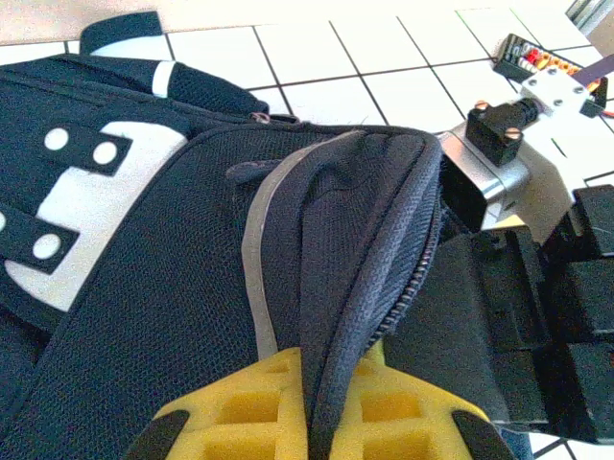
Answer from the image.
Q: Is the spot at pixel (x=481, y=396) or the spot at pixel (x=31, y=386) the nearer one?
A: spot at pixel (x=481, y=396)
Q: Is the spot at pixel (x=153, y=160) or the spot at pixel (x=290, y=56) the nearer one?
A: spot at pixel (x=153, y=160)
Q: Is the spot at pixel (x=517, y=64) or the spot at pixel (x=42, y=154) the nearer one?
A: spot at pixel (x=42, y=154)
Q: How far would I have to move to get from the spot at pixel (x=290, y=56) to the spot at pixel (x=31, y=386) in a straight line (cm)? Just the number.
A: 39.5
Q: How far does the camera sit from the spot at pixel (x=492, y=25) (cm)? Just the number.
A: 53.6
